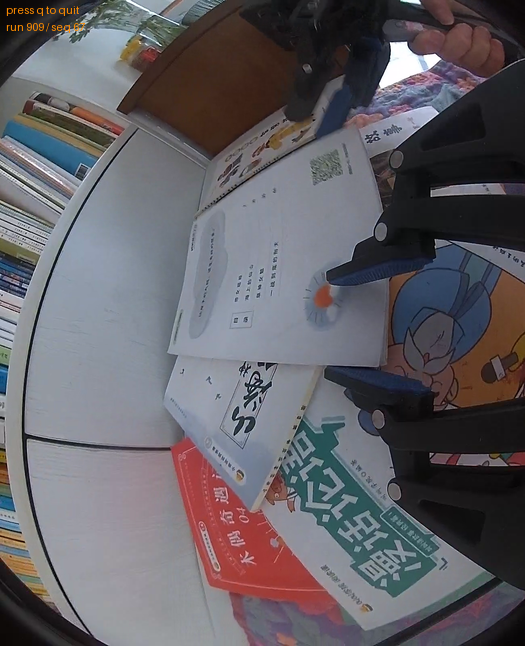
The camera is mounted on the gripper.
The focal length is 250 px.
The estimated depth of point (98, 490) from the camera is 14.9 centimeters.
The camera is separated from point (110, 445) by 18.1 centimeters.
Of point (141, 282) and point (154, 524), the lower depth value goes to point (154, 524).
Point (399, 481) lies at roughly 6.1 centimeters from the camera.
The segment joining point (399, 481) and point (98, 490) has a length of 24.2 centimeters.
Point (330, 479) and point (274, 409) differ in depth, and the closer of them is point (330, 479).
